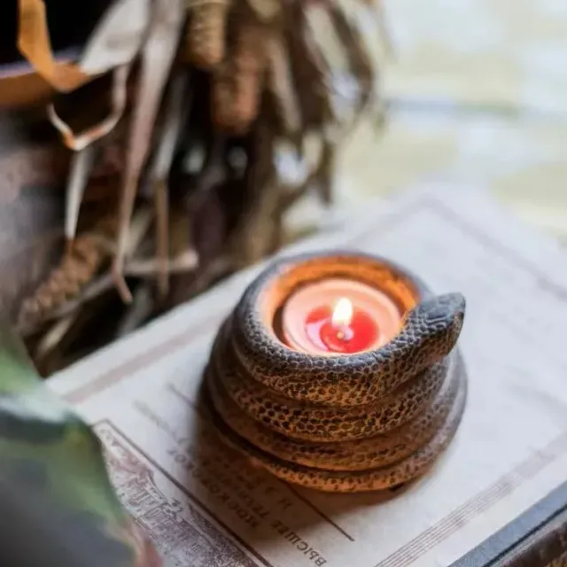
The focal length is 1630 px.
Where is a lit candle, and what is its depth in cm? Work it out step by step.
Pixel: (339, 318)
Edge pixels: (282, 320), (400, 315)
Span in the image = √((400 − 282)² + (320 − 315)²) = 118 px
Physical span ≈ 3.9 cm
Depth = focal length × physical span / span in the image = 1630 × 3.9 / 118 = 53.9 cm
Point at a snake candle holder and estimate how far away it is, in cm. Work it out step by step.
Pixel: (339, 372)
Edge pixels: (206, 372), (465, 372)
Span in the image = 465 − 206 = 259 px
Physical span ≈ 8.1 cm
Depth = focal length × physical span / span in the image = 1630 × 8.1 / 259 = 51.0 cm
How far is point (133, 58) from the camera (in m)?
0.61
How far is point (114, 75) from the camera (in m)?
0.60
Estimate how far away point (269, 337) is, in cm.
50.4
